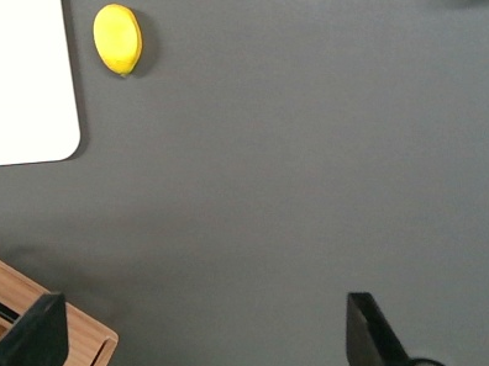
In a left-to-right scan of the image, is the yellow lemon met before or after the midpoint?
before

Which way should the gripper drift, left or right, to steer clear of the yellow lemon?
right

